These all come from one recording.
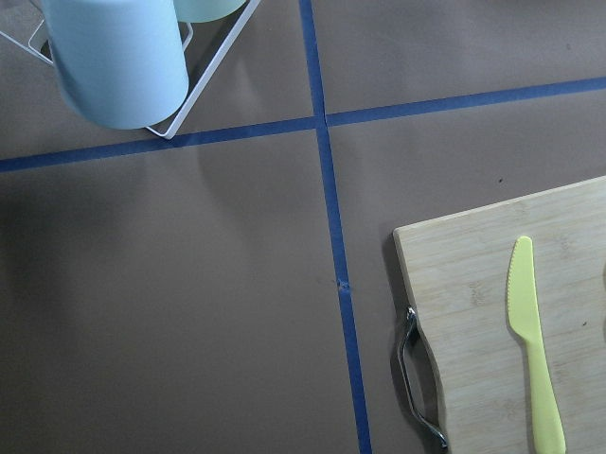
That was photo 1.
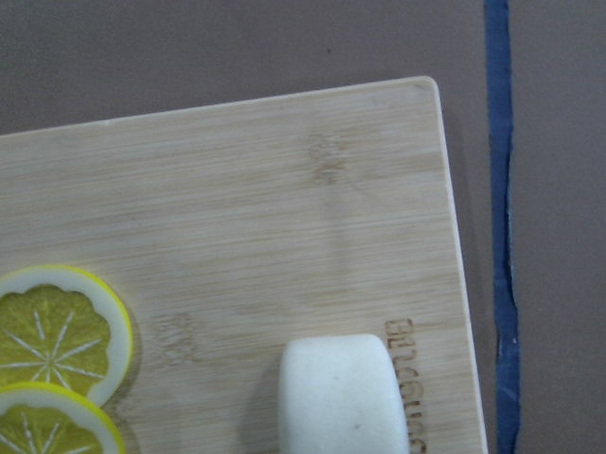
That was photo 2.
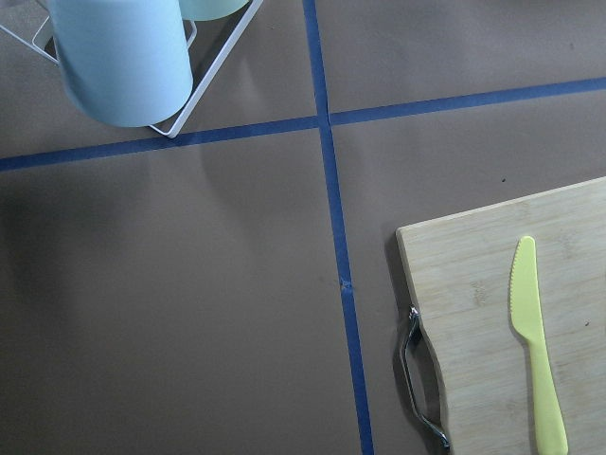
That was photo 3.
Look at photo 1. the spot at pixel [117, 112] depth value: 243 millimetres
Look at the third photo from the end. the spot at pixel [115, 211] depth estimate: 345 millimetres
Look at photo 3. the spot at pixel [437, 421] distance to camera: 348 millimetres
